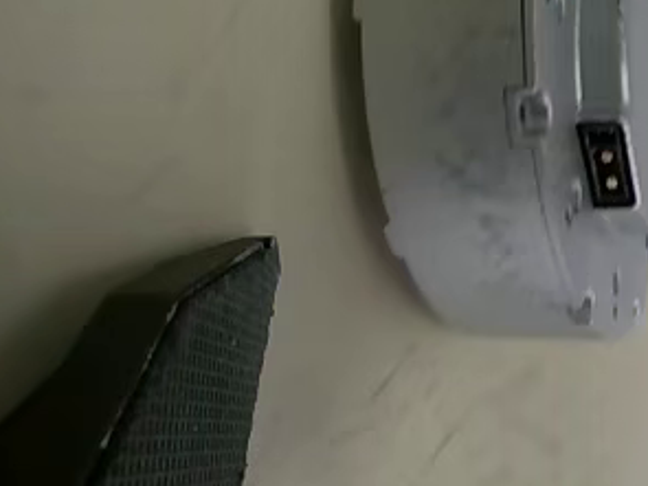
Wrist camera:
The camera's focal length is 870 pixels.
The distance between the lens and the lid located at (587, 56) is 4.4 in.
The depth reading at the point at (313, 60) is 4.7 in.
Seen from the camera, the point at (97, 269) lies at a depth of 3.4 in.
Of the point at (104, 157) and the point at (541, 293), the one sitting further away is the point at (541, 293).
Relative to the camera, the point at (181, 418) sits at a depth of 3.0 in.
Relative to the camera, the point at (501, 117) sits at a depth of 4.2 in.
